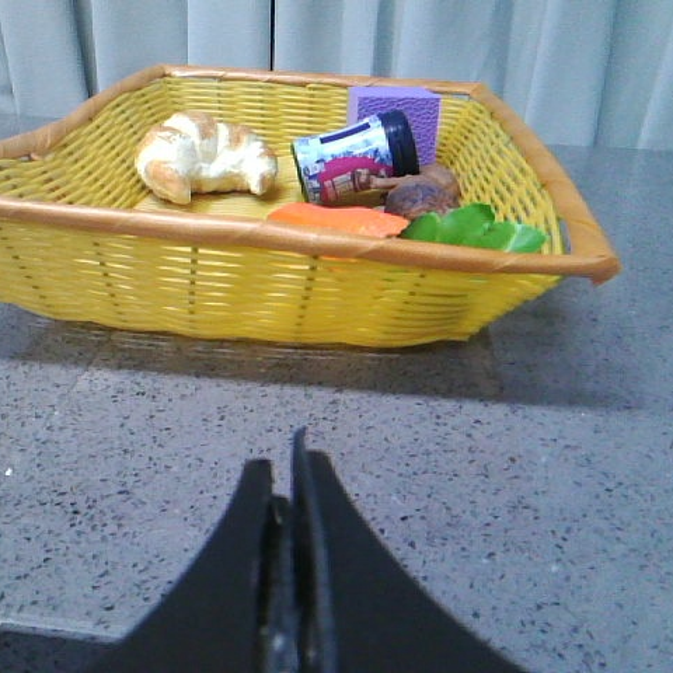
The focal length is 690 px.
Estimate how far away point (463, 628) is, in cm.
6.6
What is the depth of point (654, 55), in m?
0.67
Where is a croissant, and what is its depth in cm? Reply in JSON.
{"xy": [189, 154], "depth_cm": 46.9}
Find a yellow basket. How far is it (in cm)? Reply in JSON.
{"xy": [46, 216], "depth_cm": 25.3}
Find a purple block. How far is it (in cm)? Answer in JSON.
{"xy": [421, 104], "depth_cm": 48.9}
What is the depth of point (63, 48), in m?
0.73
